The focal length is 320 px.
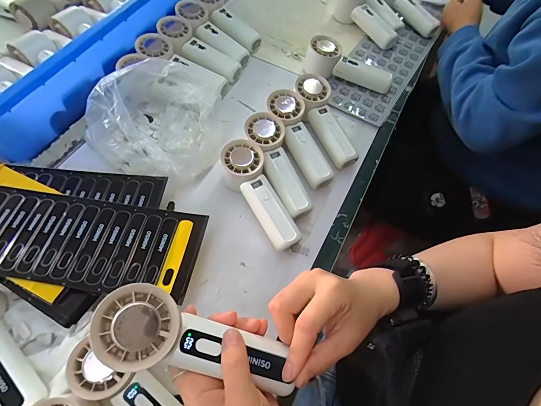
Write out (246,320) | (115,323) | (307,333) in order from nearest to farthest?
(115,323) < (307,333) < (246,320)

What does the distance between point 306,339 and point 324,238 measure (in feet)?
0.671

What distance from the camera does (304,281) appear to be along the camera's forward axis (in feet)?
0.863

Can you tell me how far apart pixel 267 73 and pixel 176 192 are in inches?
11.93

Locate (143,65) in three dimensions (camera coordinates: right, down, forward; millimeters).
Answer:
(-173, -187, 431)

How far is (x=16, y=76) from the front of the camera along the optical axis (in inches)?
20.35

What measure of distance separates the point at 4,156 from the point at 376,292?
518 mm

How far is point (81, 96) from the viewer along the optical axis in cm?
50.7

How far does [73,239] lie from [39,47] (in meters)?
0.393

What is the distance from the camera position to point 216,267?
399 mm

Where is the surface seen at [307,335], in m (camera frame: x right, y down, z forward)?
(0.028, 0.099, 0.236)

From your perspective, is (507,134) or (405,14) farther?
(405,14)

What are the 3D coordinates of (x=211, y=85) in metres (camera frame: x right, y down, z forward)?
(-0.098, -0.196, 0.527)

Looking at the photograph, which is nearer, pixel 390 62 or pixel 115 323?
pixel 115 323

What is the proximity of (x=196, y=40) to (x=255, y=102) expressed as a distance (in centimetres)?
16.3

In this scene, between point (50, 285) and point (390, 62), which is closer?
point (50, 285)

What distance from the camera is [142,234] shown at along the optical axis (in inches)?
14.60

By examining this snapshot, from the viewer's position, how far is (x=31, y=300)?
338 millimetres

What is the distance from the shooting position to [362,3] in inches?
26.53

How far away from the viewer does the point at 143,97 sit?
49.9 cm

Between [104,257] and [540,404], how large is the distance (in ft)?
1.306

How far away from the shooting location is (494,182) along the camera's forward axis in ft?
2.033

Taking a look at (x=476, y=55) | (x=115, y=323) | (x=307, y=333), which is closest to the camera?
(x=115, y=323)
